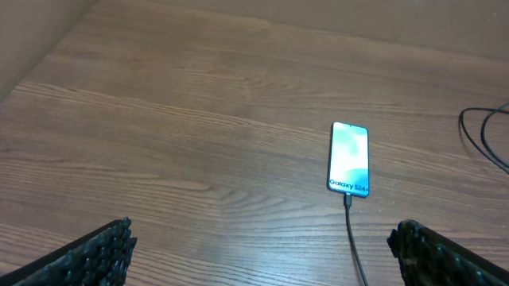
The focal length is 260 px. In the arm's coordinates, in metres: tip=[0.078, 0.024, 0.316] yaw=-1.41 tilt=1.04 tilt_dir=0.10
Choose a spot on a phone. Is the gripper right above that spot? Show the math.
Phone: pixel (348, 159)
Going straight down, the gripper lands: below the image
Gap right in the image ≈ 0.215 m
Gap up in the image ≈ 0.226 m
Image right, in the arm's axes = (cos(yaw), sin(yaw)) = (cos(-1.41), sin(-1.41)) = (0.160, -0.987)
Image up, in the arm's axes = (-sin(yaw), cos(yaw)) = (0.987, 0.160)
Move = gap right × image right + gap up × image up = 0.215 × (0.160, -0.987) + 0.226 × (0.987, 0.160) = (0.257, -0.176) m
New position = tip + move = (0.078, 0.024) + (0.257, -0.176) = (0.335, -0.152) m
Distance to move = √(0.257² + (-0.176)²) = 0.311 m
Lined up (within 0.02 m)? 0.311 ≥ 0.02, so no
